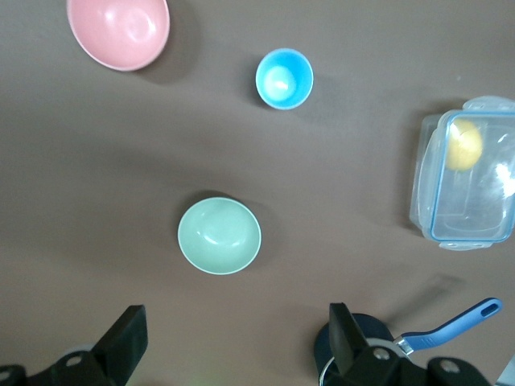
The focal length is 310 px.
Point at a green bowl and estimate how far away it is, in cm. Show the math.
Location: (219, 235)
Opposite edges: (190, 207), (248, 264)
Apparent size = sqrt((248 - 190)^2 + (264 - 207)^2) = 81 px
Real size: about 13.9 cm
Distance from the camera = focal length * real size / apparent size = 310 * 13.9 / 81 = 53.2 cm
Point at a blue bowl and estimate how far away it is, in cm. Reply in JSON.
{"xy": [285, 71], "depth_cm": 47.5}
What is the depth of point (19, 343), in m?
0.61
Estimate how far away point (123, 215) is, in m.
0.55
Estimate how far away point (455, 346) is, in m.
0.62
